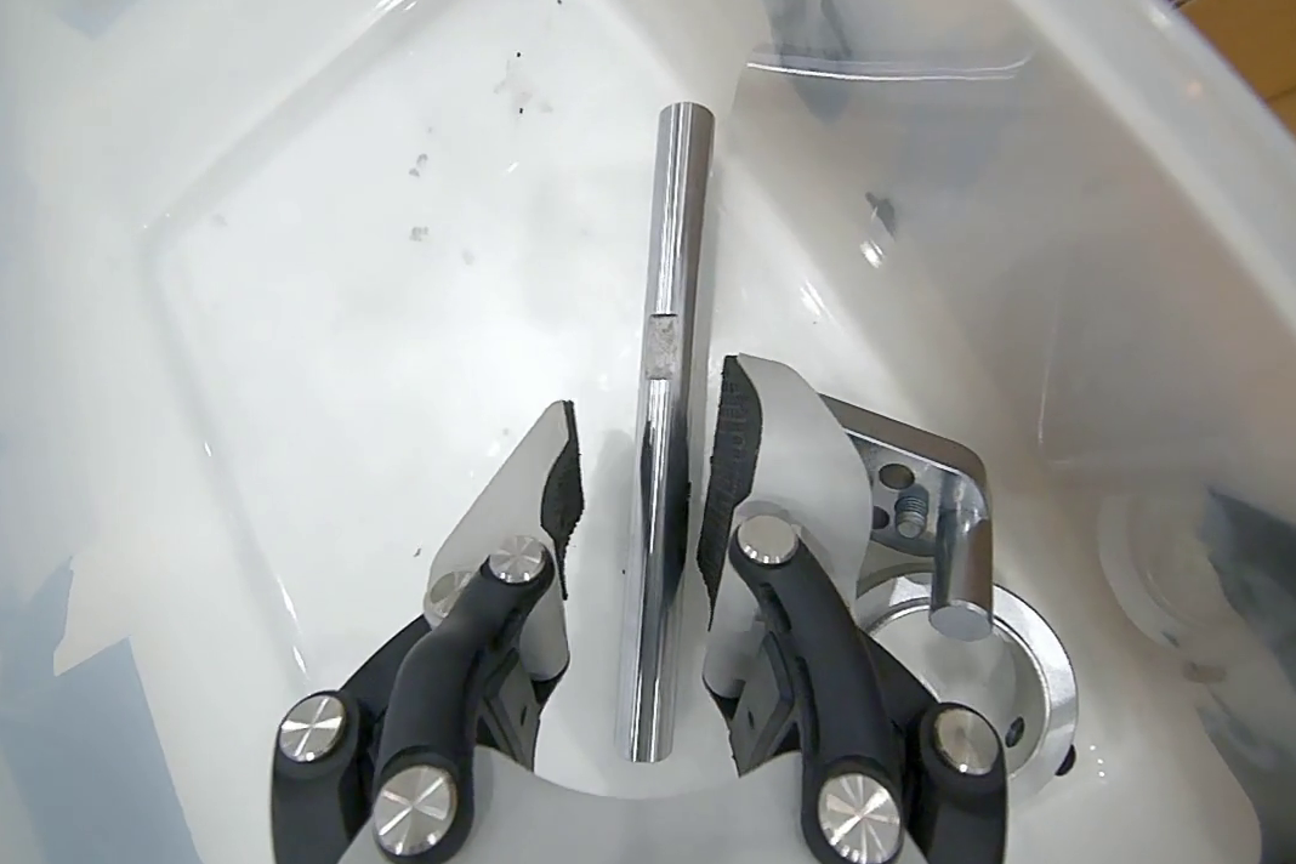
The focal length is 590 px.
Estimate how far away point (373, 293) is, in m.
0.17
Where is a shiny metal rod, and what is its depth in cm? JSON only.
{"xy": [669, 307], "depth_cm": 13.6}
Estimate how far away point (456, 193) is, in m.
0.16
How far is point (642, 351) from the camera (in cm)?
13.7
